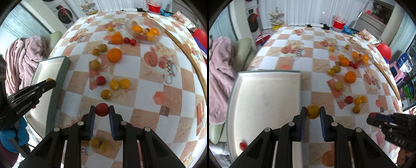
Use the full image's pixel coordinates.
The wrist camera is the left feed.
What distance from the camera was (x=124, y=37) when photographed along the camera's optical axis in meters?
0.223

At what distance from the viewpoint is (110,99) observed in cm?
17.7

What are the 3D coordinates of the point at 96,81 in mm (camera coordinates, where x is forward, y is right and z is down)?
(183, -12, -16)

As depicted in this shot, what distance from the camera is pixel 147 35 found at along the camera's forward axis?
0.144m

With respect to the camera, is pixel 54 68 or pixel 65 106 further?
pixel 54 68

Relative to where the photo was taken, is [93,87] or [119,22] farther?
[119,22]

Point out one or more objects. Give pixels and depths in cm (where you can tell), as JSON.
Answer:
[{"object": "pink blanket", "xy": [23, 58]}, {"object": "red tomato", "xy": [102, 109], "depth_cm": 11.1}, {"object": "blue glove", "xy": [14, 135]}, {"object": "tray", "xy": [51, 67], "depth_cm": 28.7}, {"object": "glass bowl", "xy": [147, 32]}, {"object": "large orange", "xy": [114, 55], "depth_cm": 17.7}]

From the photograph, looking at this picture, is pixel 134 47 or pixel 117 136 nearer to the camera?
pixel 117 136

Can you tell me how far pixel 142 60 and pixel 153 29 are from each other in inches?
4.98

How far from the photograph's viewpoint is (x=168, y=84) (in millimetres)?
138

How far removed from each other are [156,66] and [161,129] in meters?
0.151

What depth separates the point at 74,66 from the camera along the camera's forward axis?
246 mm

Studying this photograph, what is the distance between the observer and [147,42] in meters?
0.176

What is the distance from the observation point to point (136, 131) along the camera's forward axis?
0.216 feet

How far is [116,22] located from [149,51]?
9.06 inches

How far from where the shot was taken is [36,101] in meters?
0.090

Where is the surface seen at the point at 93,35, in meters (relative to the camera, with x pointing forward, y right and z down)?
(0.275, -0.034, -0.218)

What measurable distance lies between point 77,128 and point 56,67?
0.289 meters
